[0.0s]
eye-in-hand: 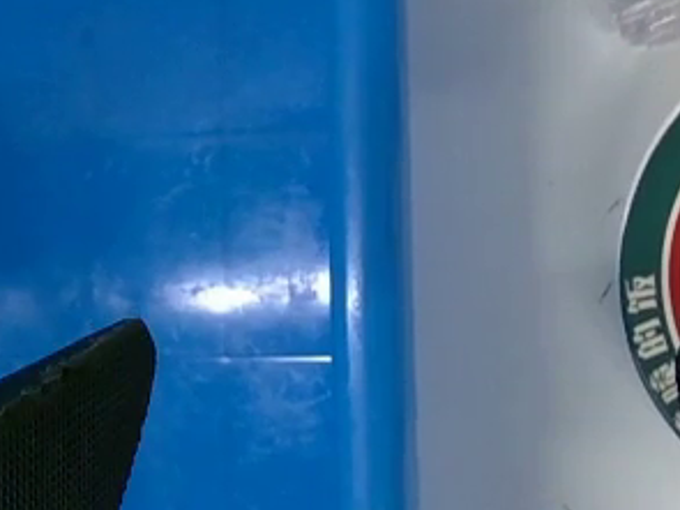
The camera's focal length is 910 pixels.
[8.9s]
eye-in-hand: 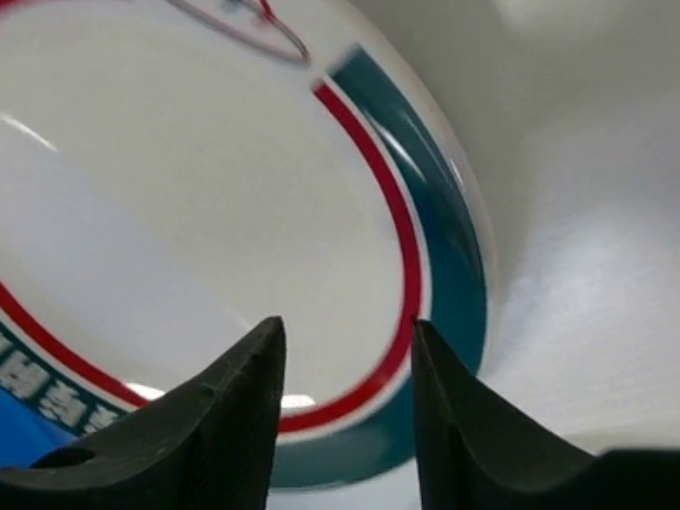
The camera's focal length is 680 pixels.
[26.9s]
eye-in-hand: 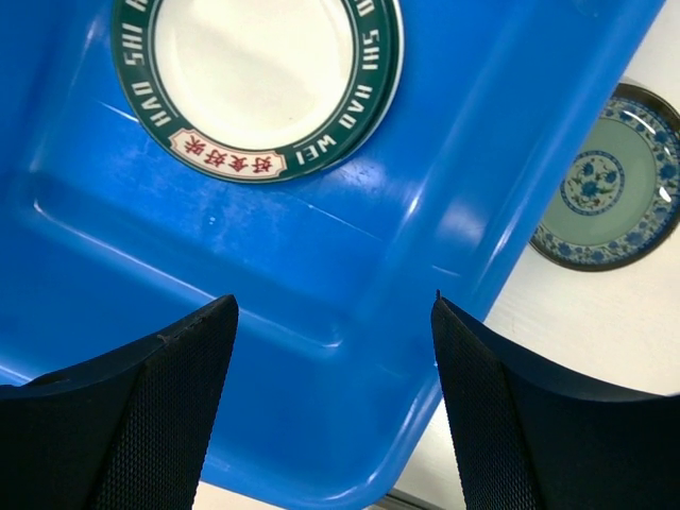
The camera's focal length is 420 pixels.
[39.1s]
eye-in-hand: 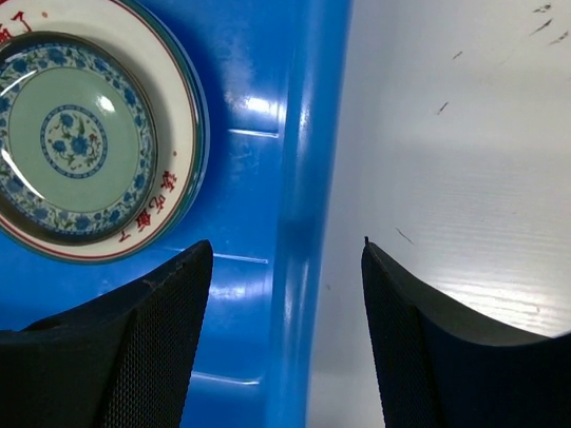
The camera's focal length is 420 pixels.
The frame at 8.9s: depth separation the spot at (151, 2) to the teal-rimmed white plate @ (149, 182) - 0.037 meters.
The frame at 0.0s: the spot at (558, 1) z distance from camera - 0.380 meters.
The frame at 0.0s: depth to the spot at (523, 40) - 0.384 meters.
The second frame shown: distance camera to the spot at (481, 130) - 0.169 meters.
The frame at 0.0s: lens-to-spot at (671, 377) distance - 0.342 meters.
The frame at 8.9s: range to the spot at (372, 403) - 0.216 meters.
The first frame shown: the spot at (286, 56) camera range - 0.415 meters.
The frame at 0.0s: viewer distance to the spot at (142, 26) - 0.437 meters.
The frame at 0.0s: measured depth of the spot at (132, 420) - 0.147 meters.
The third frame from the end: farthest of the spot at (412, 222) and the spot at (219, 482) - The spot at (412, 222).
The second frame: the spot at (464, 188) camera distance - 0.172 meters.
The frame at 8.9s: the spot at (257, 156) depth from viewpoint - 0.183 meters.
